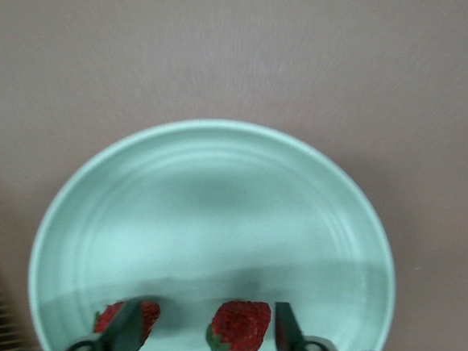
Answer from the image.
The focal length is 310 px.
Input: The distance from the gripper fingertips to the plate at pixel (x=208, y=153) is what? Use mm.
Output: Around 86 millimeters to the plate at pixel (x=208, y=153).
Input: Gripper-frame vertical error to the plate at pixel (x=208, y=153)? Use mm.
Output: Go 85 millimeters up.
